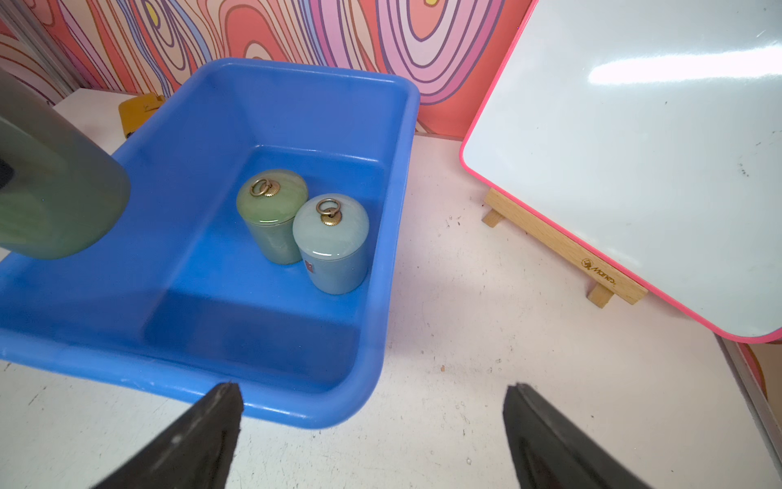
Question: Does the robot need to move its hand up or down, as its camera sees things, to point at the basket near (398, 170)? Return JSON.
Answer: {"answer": "up"}

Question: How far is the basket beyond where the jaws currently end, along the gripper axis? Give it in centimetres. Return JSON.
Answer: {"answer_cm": 22.4}

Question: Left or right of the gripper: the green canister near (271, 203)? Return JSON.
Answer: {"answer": "left"}

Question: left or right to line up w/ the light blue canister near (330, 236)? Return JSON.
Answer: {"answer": "left"}

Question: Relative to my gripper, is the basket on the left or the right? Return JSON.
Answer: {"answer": "right"}

